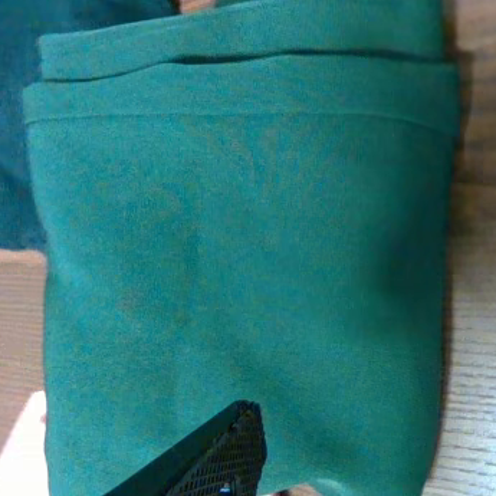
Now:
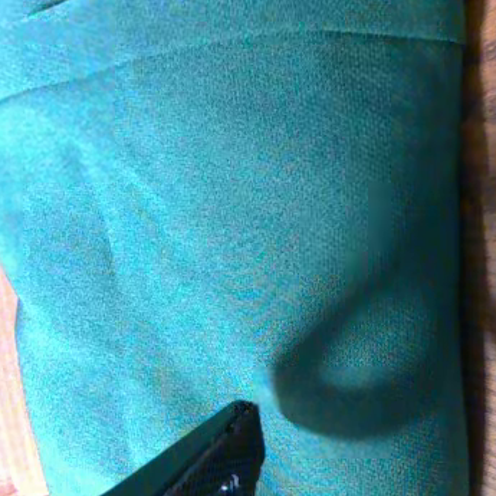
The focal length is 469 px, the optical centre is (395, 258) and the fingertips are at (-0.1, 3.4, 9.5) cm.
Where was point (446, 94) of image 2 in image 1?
[447, 167]
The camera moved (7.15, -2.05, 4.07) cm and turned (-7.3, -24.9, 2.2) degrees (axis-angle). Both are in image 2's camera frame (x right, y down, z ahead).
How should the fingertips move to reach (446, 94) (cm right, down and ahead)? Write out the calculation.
In image 1: (447, 167)
Lens distortion: small
Corrected for the turn = (447, 167) rotated by (7.3, 24.9, -2.2) degrees = (681, 75)
Disparity in x = 681 - 446 = 235 px
Pixels from centre = 681 - 395 = 286 px
Depth = (focal length * move right - pixels from centre * move ahead) / disparity = (469 * 7.15 - 286 * 4.07) / 235 = (3353.35 - 1164.02) / 235 = 2189.33 / 235 = 9.3 cm
Right of the camera = (x - centre x) * depth / focal length = (446 - 395) * 9.3 / 469 = 1.0 cm
Down from the camera = (y - centre y) * depth / focal length = (94 - 258) * 9.3 / 469 = -3.3 cm
Offset = (right, down, depth) - fingertips = (1.0, -3.3, 9.3) - (-0.1, 3.4, 9.5) = (1.1, -6.7, -0.2) cm
Between the fingers? no
